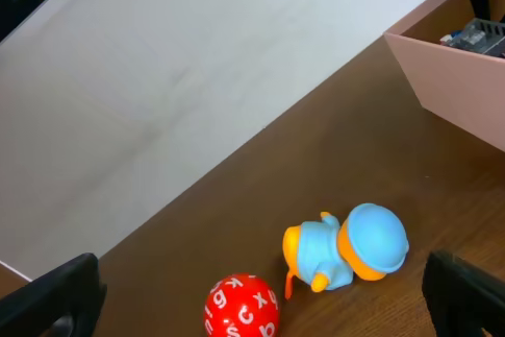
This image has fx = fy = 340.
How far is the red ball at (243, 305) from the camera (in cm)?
27.9
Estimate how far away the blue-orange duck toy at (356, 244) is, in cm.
28.2
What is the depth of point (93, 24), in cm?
52.7
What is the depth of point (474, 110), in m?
0.278
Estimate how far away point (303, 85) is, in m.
0.620
